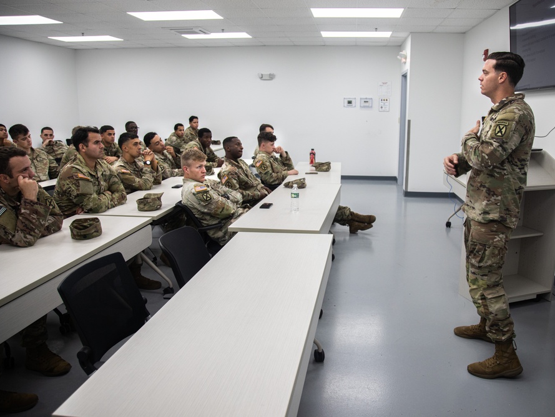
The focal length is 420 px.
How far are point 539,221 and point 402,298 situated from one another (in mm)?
1239

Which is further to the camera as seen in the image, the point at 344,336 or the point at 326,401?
the point at 344,336

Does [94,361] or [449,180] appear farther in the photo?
[449,180]

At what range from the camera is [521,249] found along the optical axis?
349cm

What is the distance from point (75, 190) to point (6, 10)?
434 cm

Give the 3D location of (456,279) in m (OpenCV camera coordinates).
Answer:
(1.66, 0.66, 3.84)

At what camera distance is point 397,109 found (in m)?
8.88

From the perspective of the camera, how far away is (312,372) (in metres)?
2.53

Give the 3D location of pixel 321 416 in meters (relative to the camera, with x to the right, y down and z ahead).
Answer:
(0.23, 1.08, 2.18)

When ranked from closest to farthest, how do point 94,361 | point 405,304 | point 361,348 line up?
point 94,361 → point 361,348 → point 405,304

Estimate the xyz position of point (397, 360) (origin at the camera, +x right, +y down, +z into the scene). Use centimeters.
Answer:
(77, 96, 264)

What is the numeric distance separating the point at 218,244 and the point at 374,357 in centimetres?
159

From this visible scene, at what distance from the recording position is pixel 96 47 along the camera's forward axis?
9.60m

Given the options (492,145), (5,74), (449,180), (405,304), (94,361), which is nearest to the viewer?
(94,361)

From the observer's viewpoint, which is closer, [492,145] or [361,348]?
[492,145]

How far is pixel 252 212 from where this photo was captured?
3.51 metres

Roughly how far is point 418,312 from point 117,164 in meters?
3.41

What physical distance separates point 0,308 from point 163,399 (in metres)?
1.18

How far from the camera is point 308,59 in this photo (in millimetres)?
9063

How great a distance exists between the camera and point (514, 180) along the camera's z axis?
2423mm

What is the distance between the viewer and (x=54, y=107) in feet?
31.0

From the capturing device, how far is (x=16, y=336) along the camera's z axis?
303 centimetres

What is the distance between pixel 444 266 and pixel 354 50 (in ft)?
20.0
